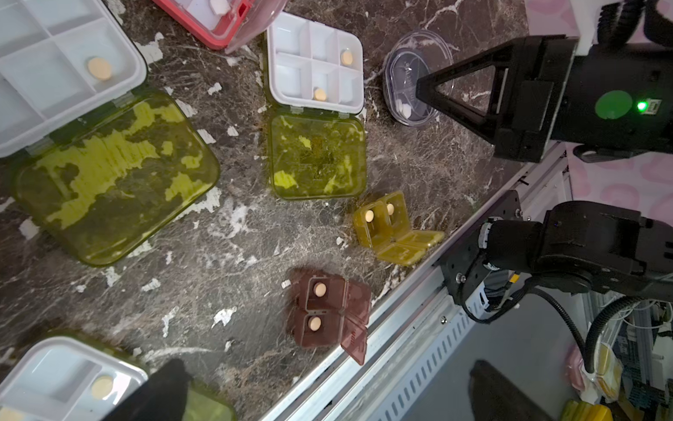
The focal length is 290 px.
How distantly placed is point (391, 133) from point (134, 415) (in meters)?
0.300

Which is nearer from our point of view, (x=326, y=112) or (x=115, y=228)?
(x=115, y=228)

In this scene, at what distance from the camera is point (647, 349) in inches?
37.59

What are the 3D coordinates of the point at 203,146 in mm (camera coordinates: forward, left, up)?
(207, 96, 43)

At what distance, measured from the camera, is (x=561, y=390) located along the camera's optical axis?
0.605 metres

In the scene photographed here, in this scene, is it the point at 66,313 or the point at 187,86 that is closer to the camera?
the point at 66,313

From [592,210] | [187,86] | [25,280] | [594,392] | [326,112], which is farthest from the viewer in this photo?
[594,392]

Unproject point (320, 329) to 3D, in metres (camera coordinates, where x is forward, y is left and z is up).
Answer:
(0.249, 0.014, -0.095)

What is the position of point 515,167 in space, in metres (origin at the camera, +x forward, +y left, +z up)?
(0.482, -0.288, 0.065)

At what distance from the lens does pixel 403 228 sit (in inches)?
11.87

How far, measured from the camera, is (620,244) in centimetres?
29.6

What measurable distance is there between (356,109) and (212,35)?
0.428 feet

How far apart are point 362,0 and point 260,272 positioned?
26.3cm

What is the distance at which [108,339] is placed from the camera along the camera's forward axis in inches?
7.10

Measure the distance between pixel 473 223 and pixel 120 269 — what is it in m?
0.407

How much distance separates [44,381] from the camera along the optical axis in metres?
0.151

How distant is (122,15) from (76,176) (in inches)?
3.89

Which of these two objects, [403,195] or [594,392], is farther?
[594,392]

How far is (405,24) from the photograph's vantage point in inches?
12.81

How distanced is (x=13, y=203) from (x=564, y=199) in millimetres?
775

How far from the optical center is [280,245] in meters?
0.247

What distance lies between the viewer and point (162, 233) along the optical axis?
196mm

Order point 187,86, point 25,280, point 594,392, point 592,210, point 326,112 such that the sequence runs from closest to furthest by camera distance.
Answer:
point 25,280
point 187,86
point 326,112
point 592,210
point 594,392
